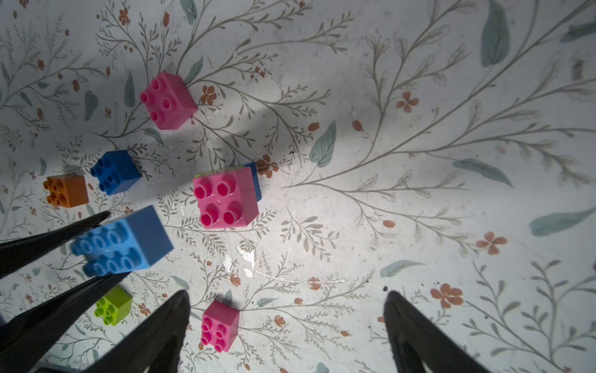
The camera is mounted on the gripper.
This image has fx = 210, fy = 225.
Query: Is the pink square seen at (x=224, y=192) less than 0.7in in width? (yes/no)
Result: no
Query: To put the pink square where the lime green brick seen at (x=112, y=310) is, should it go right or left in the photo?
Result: left
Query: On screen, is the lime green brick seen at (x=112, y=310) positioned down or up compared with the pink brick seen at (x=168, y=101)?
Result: down
